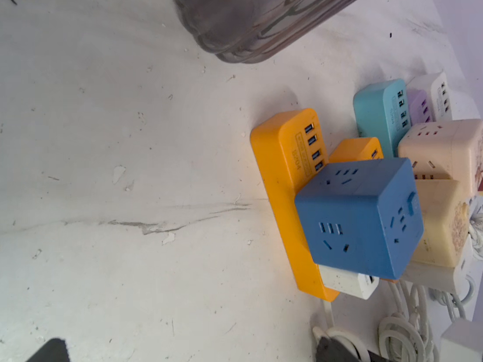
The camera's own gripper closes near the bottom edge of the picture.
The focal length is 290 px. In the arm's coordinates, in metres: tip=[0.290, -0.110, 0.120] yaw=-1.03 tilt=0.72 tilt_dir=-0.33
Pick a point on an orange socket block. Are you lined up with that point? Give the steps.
Orange socket block: at (289, 145)
Where the gripper would land, going straight down: (106, 273)
Gap right in the image ≈ 0.131 m
Gap up in the image ≈ 0.076 m
Image right, in the arm's axes = (cos(yaw), sin(yaw)) = (cos(-1.03), sin(-1.03)) = (0.515, -0.857)
Image up, in the arm's axes = (-sin(yaw), cos(yaw)) = (0.857, 0.515)
Move = gap right * image right + gap up * image up = 0.131 * (0.515, -0.857) + 0.076 * (0.857, 0.515) = (0.133, -0.073) m
Goal = tip + move = (0.290, -0.110) + (0.133, -0.073) = (0.423, -0.183) m
Length of the move = sqrt(0.133^2 + (-0.073)^2) = 0.152 m
Lined up (within 0.02 m)? 0.152 >= 0.02, so no
